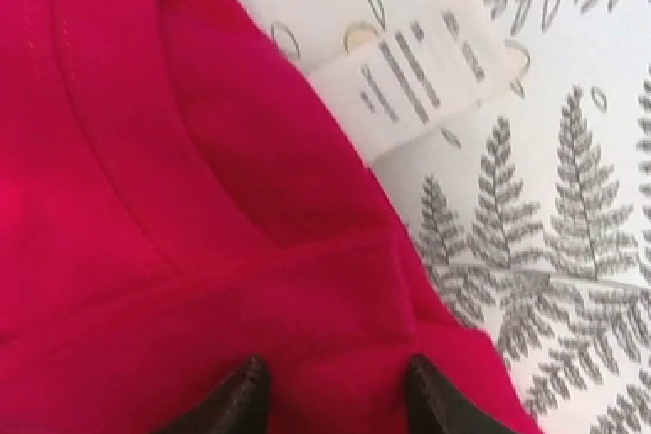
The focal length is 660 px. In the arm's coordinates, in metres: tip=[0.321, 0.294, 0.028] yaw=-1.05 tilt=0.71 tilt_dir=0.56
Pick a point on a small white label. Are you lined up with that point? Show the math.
Small white label: at (439, 63)
Where the gripper would land if lowered straight down: (336, 369)
Error right in the picture ≈ 0.022 m
Error up in the picture ≈ 0.069 m
Picture right, in the arm's axes = (cos(yaw), sin(yaw)) = (cos(-1.05), sin(-1.05)) = (0.498, -0.867)
Picture up, in the arm's axes = (-sin(yaw), cos(yaw)) = (0.867, 0.498)
Move = error right × picture right + error up × picture up = 0.022 × (0.498, -0.867) + 0.069 × (0.867, 0.498) = (0.071, 0.015) m
Goal = tip + move = (0.321, 0.294) + (0.071, 0.015) = (0.392, 0.309) m
Length of the move = √(0.071² + 0.015²) = 0.073 m
Lined up (within 0.02 m)? 0.073 ≥ 0.02, so no
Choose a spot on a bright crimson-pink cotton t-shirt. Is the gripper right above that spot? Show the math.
Bright crimson-pink cotton t-shirt: at (81, 197)
Where the gripper would land if lowered straight down: (336, 369)
Error right in the picture ≈ -0.056 m
Error up in the picture ≈ 0.039 m
Picture right, in the arm's axes = (cos(yaw), sin(yaw)) = (cos(-1.05), sin(-1.05)) = (0.498, -0.867)
Picture up, in the arm's axes = (-sin(yaw), cos(yaw)) = (0.867, 0.498)
Move = error right × picture right + error up × picture up = -0.056 × (0.498, -0.867) + 0.039 × (0.867, 0.498) = (0.006, 0.068) m
Goal = tip + move = (0.321, 0.294) + (0.006, 0.068) = (0.327, 0.362) m
Length of the move = √(0.006² + 0.068²) = 0.068 m
Lined up (within 0.02 m)? 0.068 ≥ 0.02, so no
